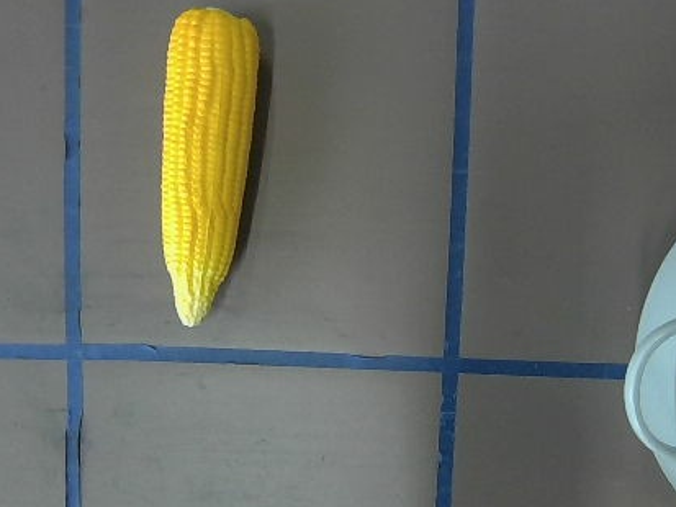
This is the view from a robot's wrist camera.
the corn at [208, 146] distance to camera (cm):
42.7
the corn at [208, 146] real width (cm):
5.1
